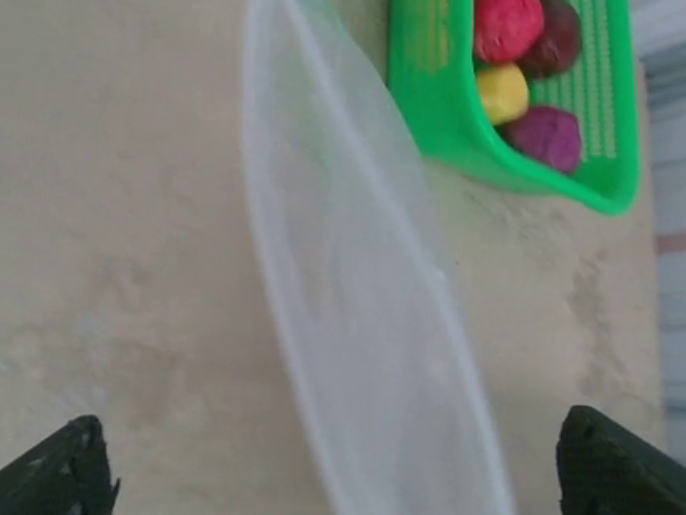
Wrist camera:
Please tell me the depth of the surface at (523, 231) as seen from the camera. Close to 58.9 cm.
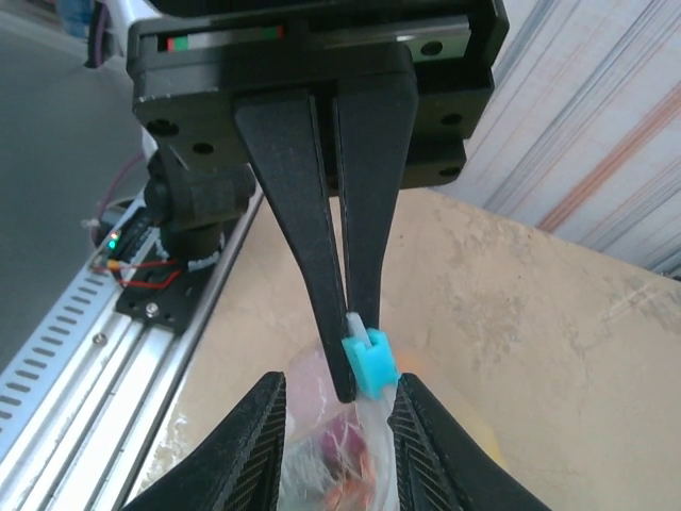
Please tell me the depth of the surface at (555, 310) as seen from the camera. Close to 57.5 cm.
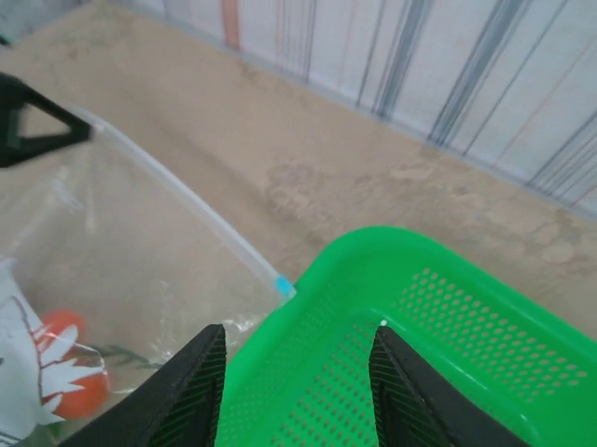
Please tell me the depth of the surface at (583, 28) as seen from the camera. Close to 32.6 cm.
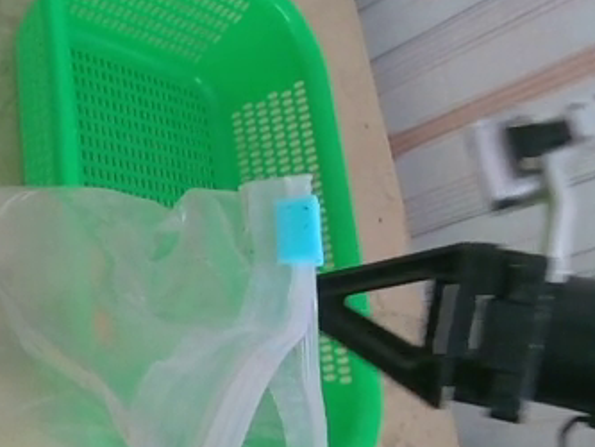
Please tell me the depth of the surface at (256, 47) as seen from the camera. Close to 58.8 cm.
